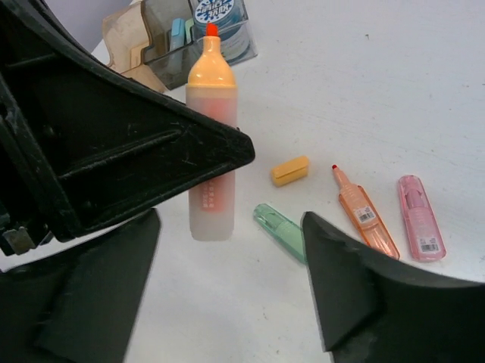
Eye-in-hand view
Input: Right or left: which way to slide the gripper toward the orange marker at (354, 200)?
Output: right
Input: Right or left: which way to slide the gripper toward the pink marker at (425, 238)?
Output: right
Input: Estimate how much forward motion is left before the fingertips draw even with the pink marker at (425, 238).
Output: 5.2 cm
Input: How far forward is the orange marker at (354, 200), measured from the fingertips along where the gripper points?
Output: 9.9 cm
